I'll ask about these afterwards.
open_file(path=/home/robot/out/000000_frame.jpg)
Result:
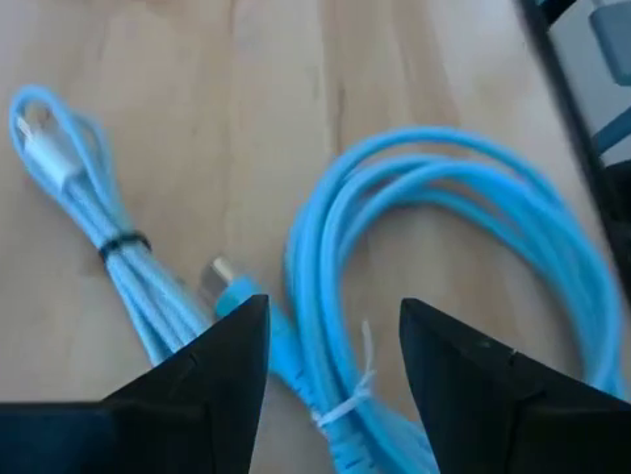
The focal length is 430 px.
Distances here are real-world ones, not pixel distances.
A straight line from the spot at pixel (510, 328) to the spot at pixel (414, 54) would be 149 mm long.
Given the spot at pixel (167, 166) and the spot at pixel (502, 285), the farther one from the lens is the spot at pixel (502, 285).
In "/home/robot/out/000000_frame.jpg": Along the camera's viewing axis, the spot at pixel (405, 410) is 149 mm out.
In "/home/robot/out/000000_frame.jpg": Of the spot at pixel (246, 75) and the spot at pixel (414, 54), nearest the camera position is the spot at pixel (246, 75).
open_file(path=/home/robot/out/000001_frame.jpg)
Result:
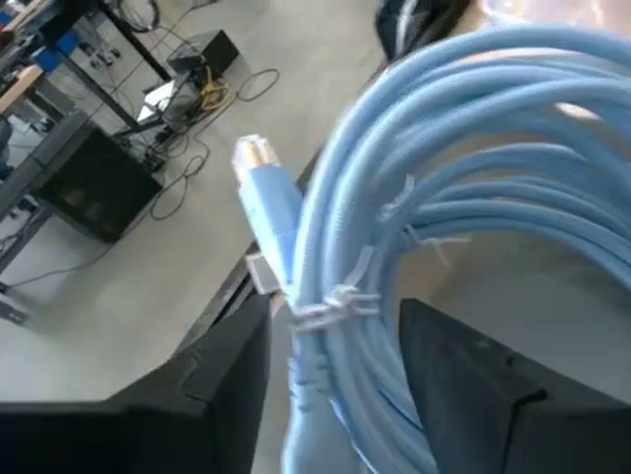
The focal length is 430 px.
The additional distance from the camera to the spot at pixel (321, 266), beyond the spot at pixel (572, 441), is 66 mm.
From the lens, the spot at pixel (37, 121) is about 2712 mm away.
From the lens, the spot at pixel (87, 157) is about 2160 mm away.
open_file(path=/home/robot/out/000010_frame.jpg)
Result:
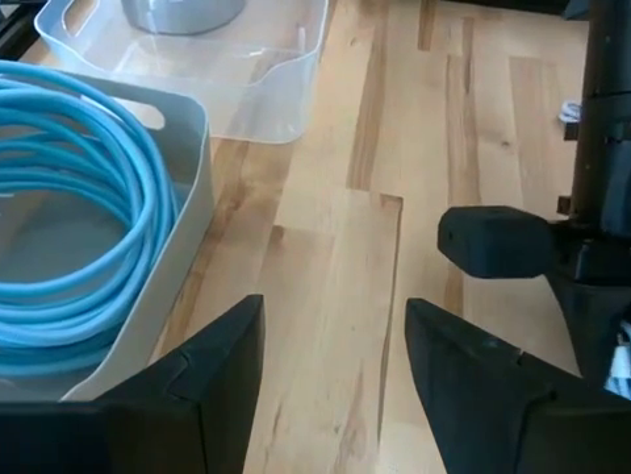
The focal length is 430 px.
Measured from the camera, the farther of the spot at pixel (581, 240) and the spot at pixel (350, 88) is the spot at pixel (350, 88).
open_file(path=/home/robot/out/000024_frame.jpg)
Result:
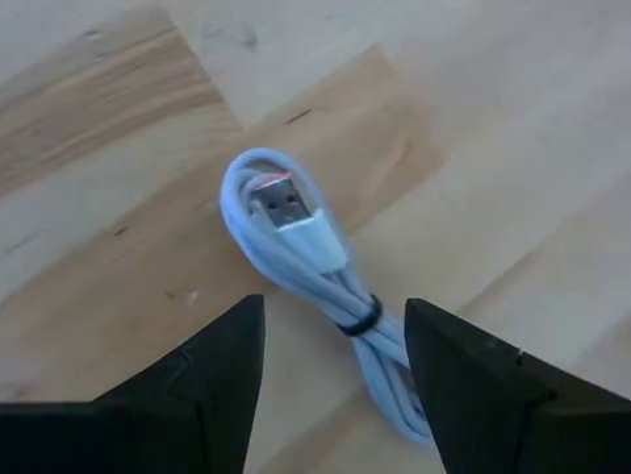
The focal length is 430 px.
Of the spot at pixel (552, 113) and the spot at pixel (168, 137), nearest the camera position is the spot at pixel (168, 137).
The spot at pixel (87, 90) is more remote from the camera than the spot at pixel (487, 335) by 24 mm.
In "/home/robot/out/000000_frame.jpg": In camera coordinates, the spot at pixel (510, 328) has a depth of 176 mm.
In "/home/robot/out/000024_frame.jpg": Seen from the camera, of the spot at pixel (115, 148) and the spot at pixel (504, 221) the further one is the spot at pixel (504, 221).
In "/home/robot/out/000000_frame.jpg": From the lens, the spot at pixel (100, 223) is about 127 mm away.
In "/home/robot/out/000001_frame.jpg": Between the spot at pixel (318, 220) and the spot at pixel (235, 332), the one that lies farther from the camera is the spot at pixel (318, 220).
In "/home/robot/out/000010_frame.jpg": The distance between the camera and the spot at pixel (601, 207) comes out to 204 mm.
